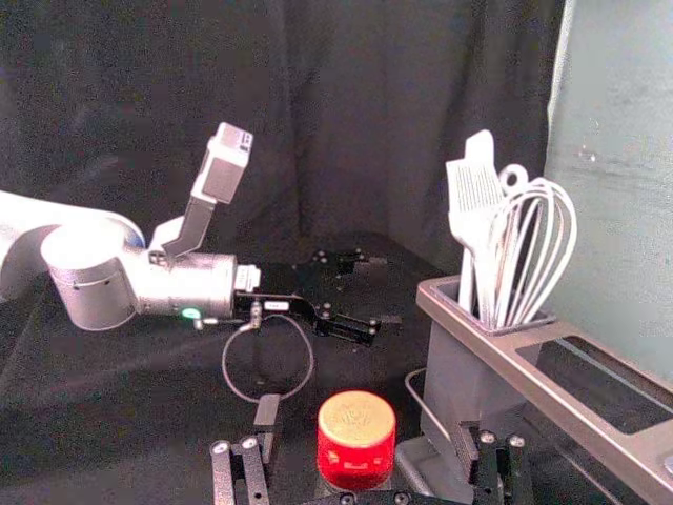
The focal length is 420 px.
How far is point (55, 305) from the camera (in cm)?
55.7
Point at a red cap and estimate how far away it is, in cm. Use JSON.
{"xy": [355, 420], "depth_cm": 15.1}
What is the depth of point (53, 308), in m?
0.551
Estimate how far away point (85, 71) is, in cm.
62.7
